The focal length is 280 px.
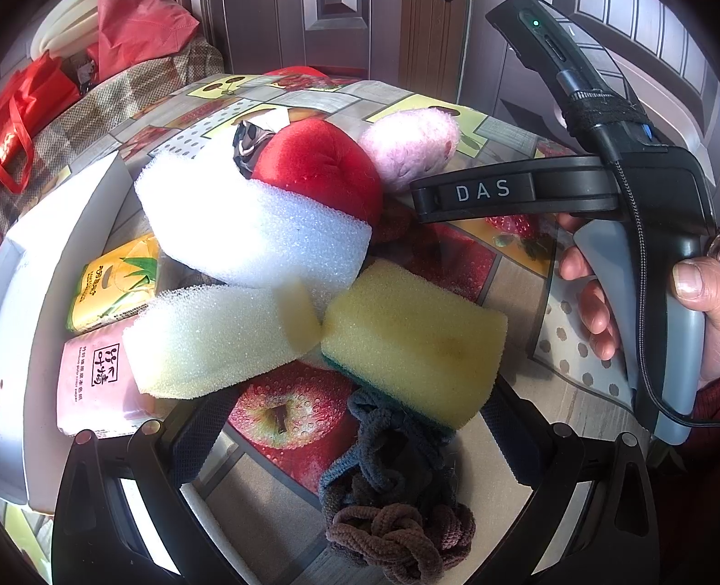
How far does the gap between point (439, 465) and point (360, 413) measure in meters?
0.035

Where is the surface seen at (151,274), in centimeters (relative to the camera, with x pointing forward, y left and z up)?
(10.6, 9.8, 0.9)

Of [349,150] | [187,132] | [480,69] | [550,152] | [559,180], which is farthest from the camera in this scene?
[480,69]

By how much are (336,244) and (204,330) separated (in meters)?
0.047

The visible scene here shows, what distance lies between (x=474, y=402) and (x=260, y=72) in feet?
3.022

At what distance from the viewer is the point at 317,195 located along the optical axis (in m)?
0.097

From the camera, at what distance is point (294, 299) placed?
3.25 inches

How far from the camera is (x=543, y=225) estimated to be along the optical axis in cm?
17.1

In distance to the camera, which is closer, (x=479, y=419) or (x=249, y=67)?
(x=479, y=419)

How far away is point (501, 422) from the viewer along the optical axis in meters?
0.079

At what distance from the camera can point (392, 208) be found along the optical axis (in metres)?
0.169

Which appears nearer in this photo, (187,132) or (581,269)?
(581,269)

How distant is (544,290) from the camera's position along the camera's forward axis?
138mm

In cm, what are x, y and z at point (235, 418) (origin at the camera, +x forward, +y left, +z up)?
(10.1, 5.2, -5.2)

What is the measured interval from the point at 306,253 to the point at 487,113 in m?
0.581

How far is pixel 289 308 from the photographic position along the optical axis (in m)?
0.081

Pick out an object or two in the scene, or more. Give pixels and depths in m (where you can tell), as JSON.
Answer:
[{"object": "yellow tissue pack", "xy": [114, 282], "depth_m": 0.101}, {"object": "pink plush", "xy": [411, 145], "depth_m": 0.128}, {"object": "white box", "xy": [50, 250]}, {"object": "green underside", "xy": [399, 404], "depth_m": 0.084}, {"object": "red plush", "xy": [319, 168], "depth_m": 0.100}, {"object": "white foam block", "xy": [251, 228], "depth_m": 0.081}]

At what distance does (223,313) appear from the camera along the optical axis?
2.90 inches
